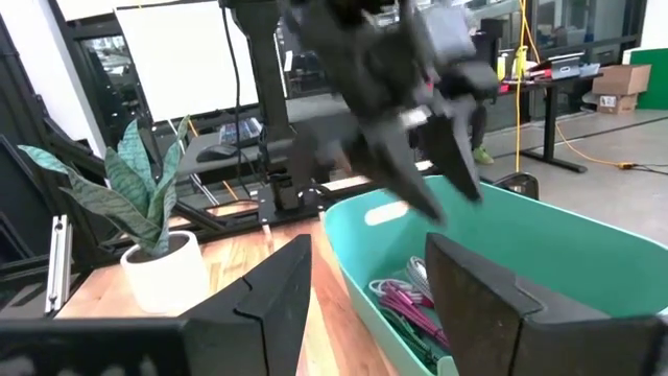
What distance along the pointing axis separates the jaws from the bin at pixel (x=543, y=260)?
Roughly 18.1 centimeters ahead of the tips.

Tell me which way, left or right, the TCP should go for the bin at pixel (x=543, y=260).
right

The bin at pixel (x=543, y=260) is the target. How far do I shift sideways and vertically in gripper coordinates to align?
It's 18.2 centimeters right and 12.2 centimeters down.

